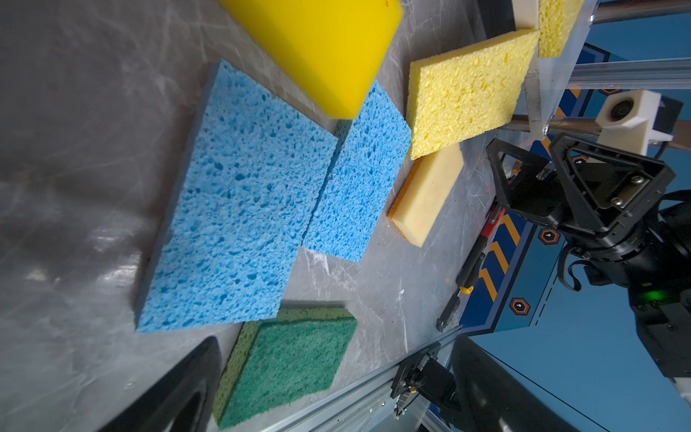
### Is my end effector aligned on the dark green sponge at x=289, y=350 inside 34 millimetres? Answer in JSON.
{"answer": false}

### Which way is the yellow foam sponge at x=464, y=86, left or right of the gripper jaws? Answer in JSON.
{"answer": "right"}

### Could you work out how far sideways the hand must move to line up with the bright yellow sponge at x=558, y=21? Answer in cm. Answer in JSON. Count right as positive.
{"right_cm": 18.7}

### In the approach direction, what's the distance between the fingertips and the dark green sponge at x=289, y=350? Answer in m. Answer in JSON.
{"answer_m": 0.057}

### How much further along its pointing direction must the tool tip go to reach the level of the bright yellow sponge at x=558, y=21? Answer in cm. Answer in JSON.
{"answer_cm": 18.1}

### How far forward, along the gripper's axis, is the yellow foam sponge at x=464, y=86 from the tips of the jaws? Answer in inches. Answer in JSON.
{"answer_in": 6.5}

